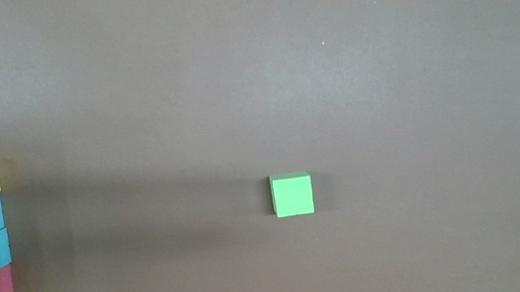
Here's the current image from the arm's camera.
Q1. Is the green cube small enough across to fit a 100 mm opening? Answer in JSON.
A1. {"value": true}

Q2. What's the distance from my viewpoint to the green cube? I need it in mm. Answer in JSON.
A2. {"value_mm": 578}

